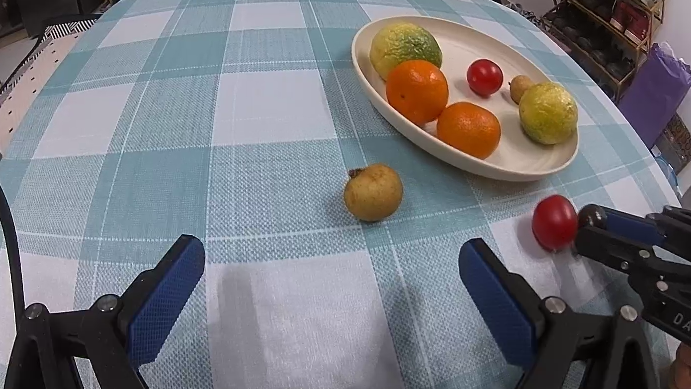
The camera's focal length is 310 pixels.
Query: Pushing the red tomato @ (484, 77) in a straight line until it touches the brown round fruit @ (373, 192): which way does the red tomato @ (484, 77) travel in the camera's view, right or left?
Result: Left
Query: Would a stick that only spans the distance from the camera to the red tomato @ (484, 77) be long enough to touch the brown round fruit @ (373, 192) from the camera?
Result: Yes
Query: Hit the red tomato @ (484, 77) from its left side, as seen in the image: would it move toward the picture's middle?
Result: No
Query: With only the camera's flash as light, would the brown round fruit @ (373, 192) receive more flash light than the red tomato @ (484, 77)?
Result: Yes
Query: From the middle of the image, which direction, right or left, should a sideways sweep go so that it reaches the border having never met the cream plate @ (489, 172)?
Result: Left
